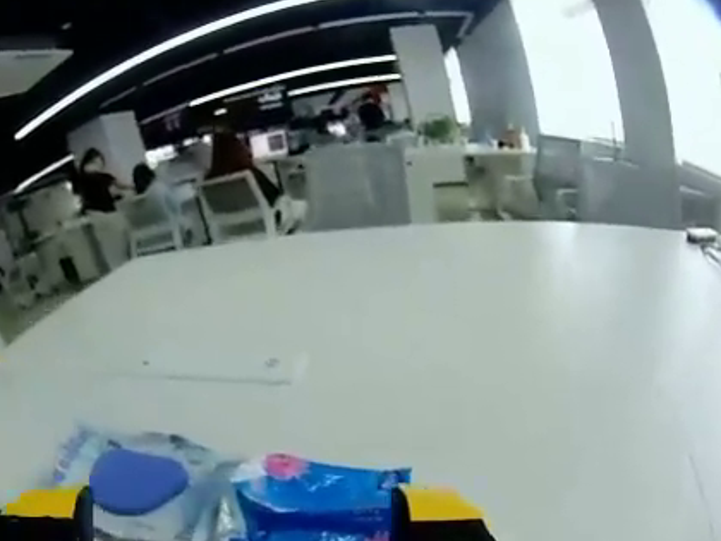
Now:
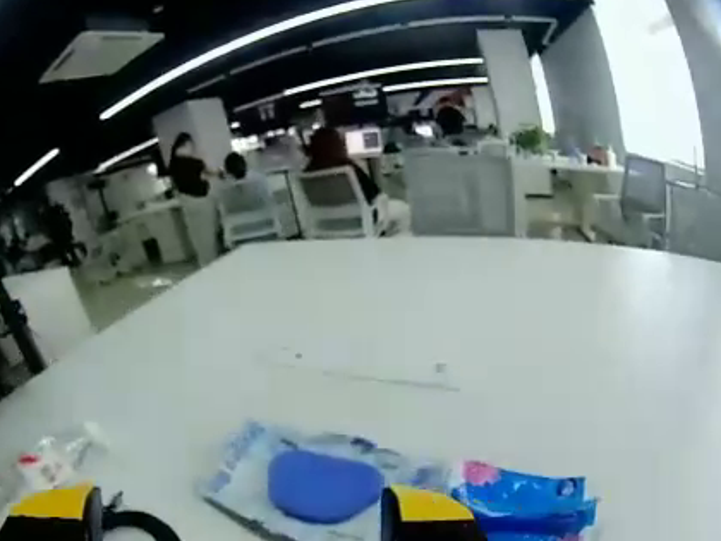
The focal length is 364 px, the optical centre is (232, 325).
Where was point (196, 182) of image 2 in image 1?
[105, 198]
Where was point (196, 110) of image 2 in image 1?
[109, 124]
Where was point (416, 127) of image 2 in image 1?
[329, 127]
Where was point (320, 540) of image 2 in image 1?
[121, 529]
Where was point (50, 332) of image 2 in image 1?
out of view
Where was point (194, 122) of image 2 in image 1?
[107, 137]
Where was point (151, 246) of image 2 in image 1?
[68, 265]
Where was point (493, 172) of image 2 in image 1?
[395, 164]
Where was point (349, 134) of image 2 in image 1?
[253, 139]
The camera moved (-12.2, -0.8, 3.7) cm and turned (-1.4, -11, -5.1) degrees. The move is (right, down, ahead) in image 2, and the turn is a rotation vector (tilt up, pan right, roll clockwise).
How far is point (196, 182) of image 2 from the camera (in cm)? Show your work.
In image 1: (105, 198)
Lens distortion: too large to triangulate
Depth ≈ 336.5 cm
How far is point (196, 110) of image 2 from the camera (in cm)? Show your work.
In image 1: (109, 124)
Lens distortion: too large to triangulate
Depth ≈ 513.7 cm
